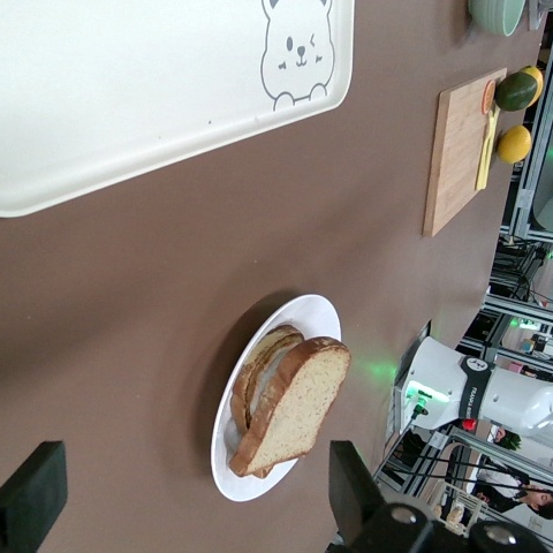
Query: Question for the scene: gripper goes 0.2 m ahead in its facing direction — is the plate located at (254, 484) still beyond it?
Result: yes
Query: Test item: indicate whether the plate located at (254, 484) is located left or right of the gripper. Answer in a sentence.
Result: To line up with the plate located at (254, 484), the gripper must shift right.
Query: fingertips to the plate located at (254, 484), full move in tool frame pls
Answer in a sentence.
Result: Move the gripper 0.038 m to the right, 0.179 m down and 0.292 m forward.
